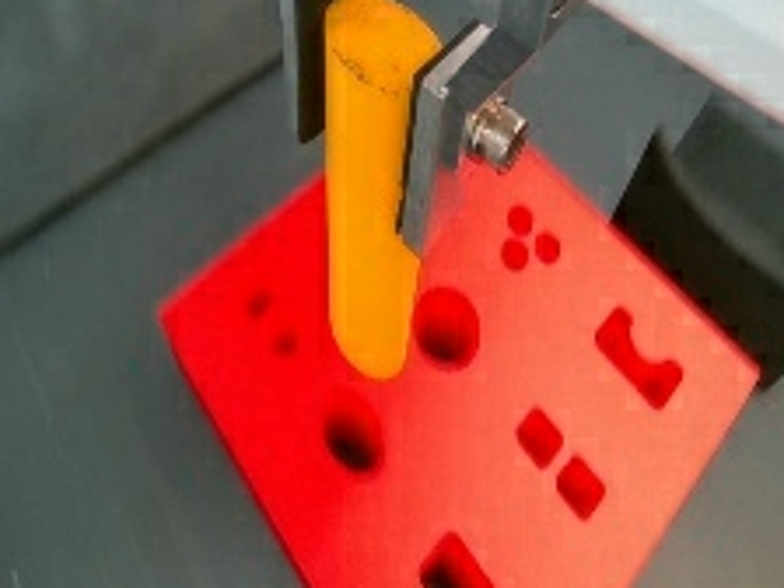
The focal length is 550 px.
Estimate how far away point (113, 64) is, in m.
0.40
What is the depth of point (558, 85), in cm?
44.4
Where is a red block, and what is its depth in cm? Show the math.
Position in the image: (467, 526)
Opposite edges: (298, 567), (622, 243)
Apparent span = sqrt((622 - 298)**2 + (567 - 243)**2) = 458 px
Actual span ~ 22.7 cm
Distance = focal length * actual span / apparent span = 550 * 22.7 / 458 = 27.3 cm
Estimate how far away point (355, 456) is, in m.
0.31
